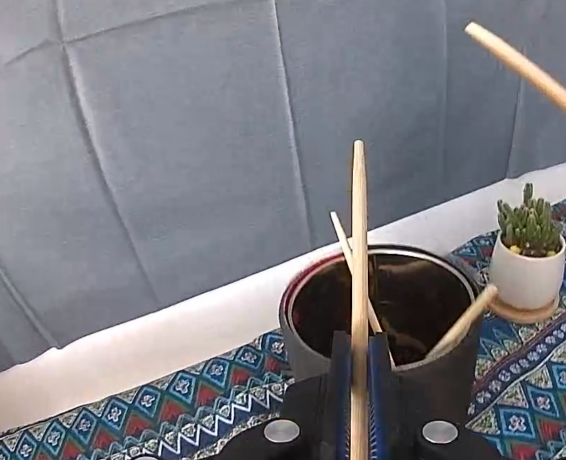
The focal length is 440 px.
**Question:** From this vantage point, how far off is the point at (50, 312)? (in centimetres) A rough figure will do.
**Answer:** 45cm

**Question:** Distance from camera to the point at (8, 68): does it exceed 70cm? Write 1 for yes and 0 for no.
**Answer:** 0

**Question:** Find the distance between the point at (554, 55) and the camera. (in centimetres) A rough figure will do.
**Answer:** 55cm

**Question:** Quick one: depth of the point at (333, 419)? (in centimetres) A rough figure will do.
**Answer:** 8cm

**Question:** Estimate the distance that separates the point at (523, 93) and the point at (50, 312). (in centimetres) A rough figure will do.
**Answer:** 70cm

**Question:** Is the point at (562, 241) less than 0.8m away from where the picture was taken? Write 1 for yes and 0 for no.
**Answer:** 1

